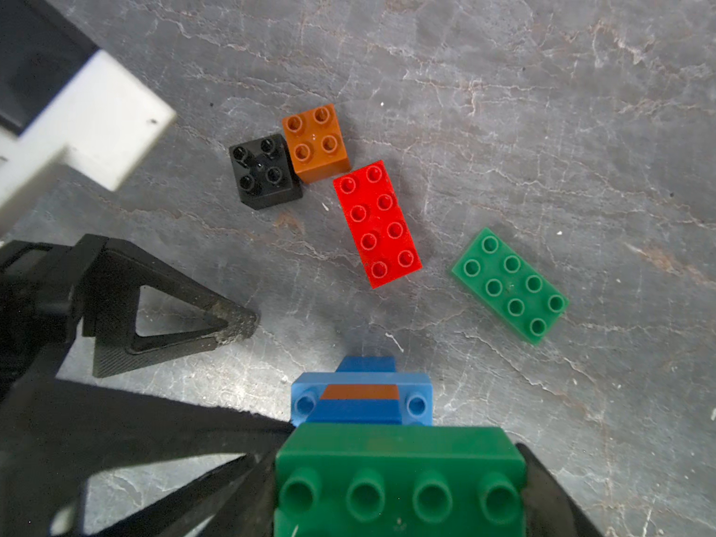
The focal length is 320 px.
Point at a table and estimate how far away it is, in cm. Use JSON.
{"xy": [640, 146], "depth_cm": 20.4}
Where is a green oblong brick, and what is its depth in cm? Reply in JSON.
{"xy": [396, 447], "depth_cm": 8.4}
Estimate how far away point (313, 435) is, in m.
0.089
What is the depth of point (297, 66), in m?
0.204
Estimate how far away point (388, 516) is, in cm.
7.9
